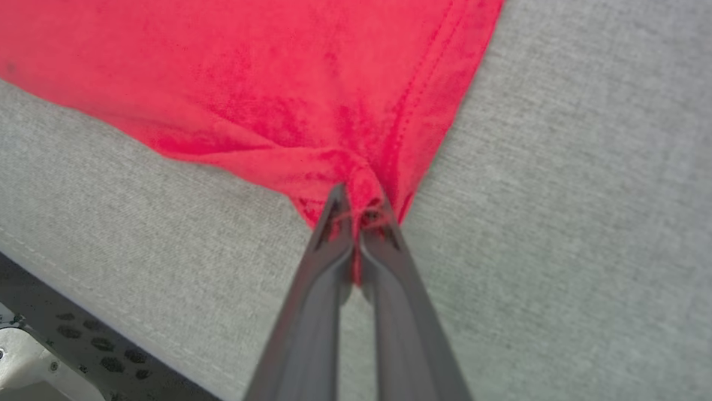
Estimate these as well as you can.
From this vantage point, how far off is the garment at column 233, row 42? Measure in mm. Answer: roughly 131 mm
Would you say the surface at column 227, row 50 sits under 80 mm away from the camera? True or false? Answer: false
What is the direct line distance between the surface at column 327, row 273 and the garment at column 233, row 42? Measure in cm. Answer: roughly 10.0 cm
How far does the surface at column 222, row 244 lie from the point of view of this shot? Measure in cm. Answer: roughly 12.9 cm
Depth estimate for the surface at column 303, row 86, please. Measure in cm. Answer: roughly 12.5 cm
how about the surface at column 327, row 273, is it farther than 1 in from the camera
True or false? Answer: true
